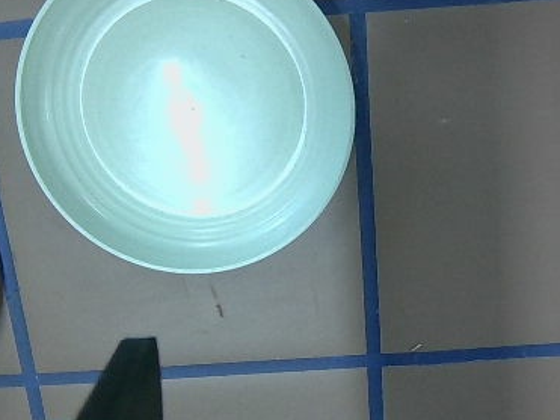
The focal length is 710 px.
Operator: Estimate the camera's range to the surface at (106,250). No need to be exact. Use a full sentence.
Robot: In this image, the depth of the surface at (106,250) is roughly 47 cm.
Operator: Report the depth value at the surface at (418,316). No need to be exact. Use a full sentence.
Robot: The estimated depth of the surface at (418,316) from the camera is 47 cm.
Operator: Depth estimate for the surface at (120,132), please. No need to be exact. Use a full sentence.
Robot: Looking through the camera, the surface at (120,132) is about 43 cm away.
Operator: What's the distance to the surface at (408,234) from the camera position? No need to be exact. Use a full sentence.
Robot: Along the camera's viewing axis, the surface at (408,234) is 45 cm out.
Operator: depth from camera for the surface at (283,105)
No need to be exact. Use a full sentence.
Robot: By my estimate, the surface at (283,105) is 42 cm from the camera.
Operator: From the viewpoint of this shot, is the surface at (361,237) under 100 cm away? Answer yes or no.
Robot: yes
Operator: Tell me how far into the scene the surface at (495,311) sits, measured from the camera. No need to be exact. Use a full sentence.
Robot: The picture puts the surface at (495,311) at a depth of 46 cm.
